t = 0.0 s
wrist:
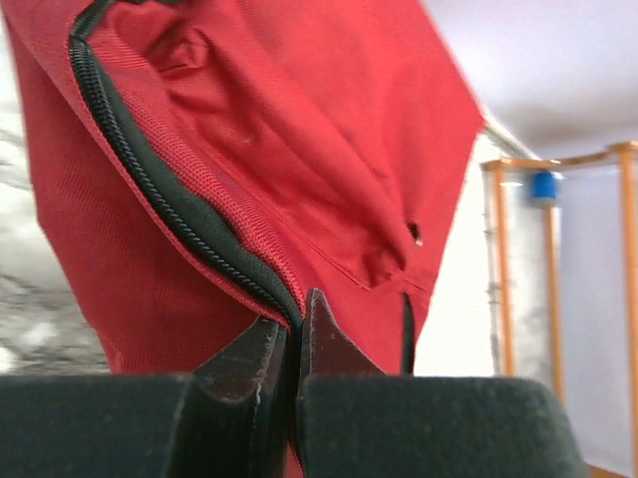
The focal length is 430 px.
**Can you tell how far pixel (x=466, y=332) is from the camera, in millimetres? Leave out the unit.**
543

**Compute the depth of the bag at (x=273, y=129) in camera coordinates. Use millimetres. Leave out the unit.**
225

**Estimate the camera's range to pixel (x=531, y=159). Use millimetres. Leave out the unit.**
592

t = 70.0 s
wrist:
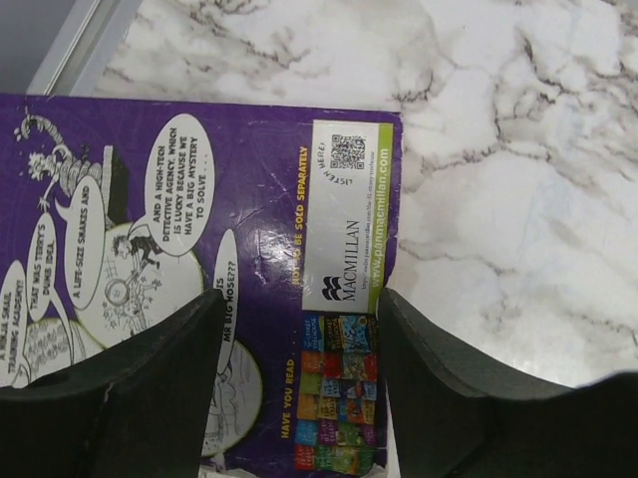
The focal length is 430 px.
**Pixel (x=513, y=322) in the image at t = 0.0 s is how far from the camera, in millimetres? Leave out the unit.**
624

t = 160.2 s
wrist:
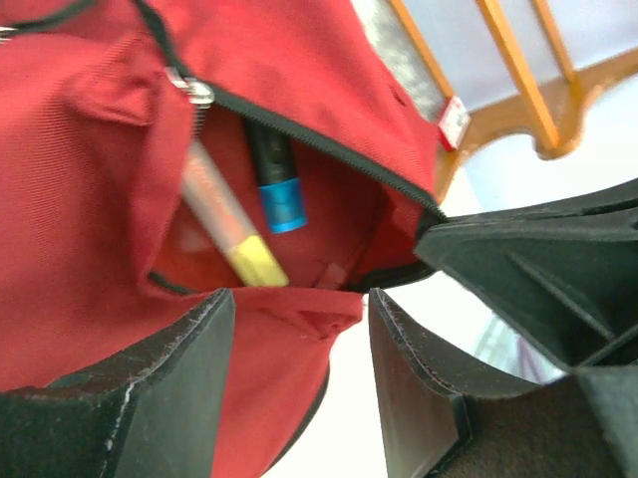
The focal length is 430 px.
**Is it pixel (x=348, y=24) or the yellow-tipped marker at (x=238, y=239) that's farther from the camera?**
yellow-tipped marker at (x=238, y=239)

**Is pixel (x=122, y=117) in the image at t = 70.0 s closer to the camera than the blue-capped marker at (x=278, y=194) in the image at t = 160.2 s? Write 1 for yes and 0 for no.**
1

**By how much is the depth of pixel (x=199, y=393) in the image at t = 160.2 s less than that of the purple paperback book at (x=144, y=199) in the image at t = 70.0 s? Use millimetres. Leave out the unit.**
52

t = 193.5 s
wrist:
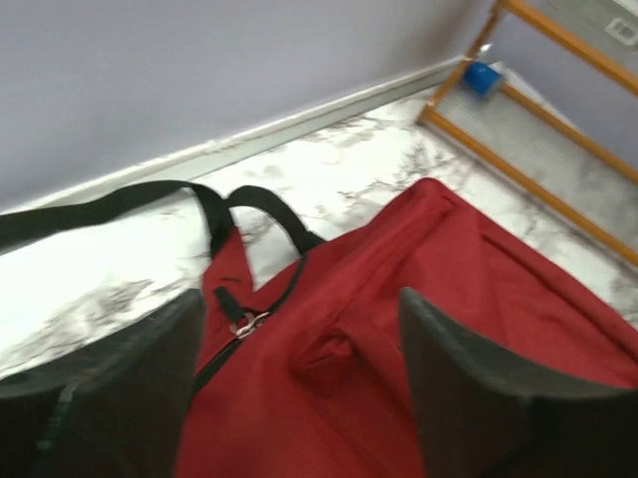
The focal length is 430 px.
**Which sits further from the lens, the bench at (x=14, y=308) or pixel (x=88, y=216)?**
pixel (x=88, y=216)

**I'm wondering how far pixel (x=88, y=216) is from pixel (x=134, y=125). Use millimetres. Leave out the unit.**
82

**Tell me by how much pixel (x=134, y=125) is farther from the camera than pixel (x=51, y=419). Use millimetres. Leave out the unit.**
291

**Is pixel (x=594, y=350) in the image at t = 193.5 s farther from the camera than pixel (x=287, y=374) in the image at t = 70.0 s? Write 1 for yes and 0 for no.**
1

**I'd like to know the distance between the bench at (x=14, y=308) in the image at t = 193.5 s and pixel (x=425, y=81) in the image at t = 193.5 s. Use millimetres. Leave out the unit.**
550

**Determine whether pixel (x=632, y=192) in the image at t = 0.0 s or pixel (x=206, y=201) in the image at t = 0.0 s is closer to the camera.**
pixel (x=206, y=201) in the image at t = 0.0 s

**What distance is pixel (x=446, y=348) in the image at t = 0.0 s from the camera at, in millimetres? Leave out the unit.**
512

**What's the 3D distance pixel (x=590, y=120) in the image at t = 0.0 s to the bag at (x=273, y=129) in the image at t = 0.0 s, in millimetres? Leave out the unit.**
544

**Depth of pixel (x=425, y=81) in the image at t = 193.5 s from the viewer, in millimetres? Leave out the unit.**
610

